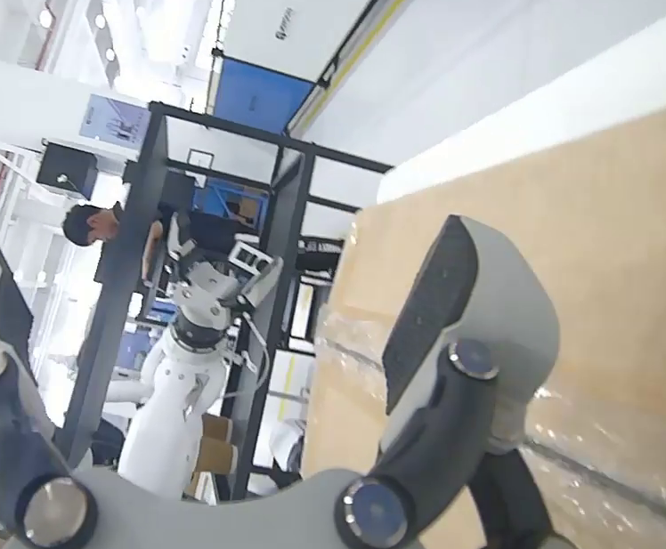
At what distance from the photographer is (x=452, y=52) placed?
1862mm

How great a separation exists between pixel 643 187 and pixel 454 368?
124mm

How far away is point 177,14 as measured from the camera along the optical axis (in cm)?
452.3

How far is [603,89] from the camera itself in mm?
379

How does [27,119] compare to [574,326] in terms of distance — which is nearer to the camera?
[574,326]

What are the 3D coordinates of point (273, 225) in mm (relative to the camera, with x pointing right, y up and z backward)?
(-158, 109, -1123)

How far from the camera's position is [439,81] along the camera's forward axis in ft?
6.32

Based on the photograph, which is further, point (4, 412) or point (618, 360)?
point (618, 360)

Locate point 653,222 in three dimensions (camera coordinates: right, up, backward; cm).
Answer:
(10.0, 1.6, -15.5)

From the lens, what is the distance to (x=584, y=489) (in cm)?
16.6

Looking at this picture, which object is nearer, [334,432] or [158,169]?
[334,432]

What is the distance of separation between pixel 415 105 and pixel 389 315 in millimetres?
1983

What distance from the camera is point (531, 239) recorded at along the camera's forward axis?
205 millimetres

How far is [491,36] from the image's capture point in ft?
5.34

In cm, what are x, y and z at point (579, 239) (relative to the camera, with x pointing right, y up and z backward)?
(9.0, 1.2, -18.1)

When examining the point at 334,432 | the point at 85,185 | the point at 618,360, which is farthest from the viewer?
the point at 85,185

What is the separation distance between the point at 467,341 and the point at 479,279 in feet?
0.04

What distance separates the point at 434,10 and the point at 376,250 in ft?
7.13

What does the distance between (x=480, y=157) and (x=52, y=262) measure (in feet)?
17.70

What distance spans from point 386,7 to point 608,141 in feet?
9.63

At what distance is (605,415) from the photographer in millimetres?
161

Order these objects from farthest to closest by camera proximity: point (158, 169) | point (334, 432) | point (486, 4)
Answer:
point (486, 4)
point (158, 169)
point (334, 432)

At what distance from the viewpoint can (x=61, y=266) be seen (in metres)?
4.67
